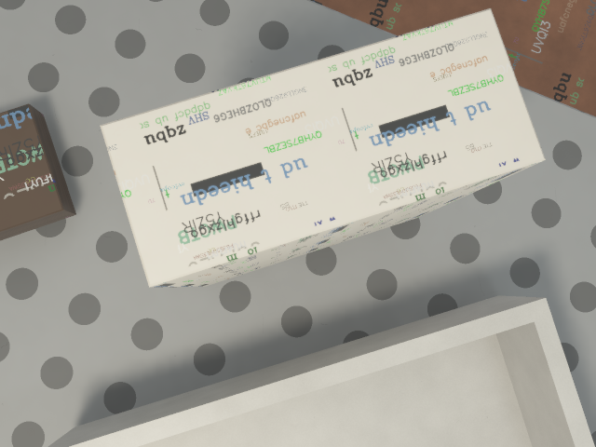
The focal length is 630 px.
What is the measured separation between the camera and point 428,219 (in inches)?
17.28

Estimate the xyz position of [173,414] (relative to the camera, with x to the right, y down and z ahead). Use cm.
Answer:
(-6.9, 10.5, 34.5)

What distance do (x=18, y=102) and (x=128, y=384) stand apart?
207 mm

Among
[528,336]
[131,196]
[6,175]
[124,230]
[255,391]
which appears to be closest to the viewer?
[131,196]

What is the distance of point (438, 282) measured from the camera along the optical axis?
43.5 centimetres

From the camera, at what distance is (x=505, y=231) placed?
0.44 meters

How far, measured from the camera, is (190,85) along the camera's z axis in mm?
440

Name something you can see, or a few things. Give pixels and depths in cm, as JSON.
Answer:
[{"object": "box", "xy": [320, 152], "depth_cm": 23.0}]

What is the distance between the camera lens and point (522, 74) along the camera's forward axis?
1228mm

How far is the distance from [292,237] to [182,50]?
26.3 centimetres

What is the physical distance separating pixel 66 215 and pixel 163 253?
0.732 feet

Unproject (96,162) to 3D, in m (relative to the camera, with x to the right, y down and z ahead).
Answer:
(-0.139, -0.042, 0.432)

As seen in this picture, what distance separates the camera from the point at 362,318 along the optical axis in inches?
16.93

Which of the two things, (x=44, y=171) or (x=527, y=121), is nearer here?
(x=527, y=121)

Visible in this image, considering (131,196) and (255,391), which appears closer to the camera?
(131,196)

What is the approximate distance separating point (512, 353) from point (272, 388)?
166 millimetres

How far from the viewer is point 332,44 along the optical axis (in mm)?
448

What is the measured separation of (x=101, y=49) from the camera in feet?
1.44
